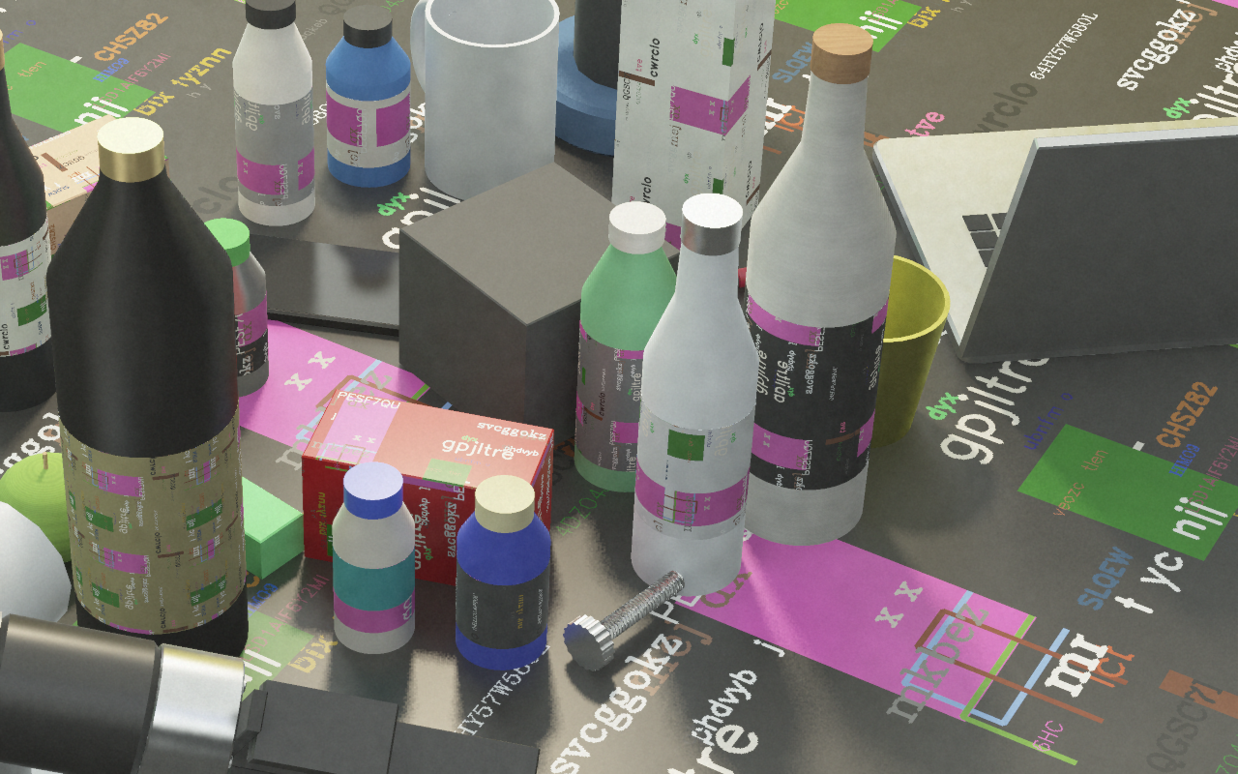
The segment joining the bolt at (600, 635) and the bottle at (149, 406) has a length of 0.3 meters.
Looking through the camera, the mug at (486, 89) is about 1.9 meters away.
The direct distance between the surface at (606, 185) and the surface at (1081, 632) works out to 0.5 meters.
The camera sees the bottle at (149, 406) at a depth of 1.4 meters.
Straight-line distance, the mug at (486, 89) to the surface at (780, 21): 0.3 meters.
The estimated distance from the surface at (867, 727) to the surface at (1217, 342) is 0.4 meters.
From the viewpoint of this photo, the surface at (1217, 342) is 1.8 meters away.
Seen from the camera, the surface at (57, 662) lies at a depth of 1.2 meters.
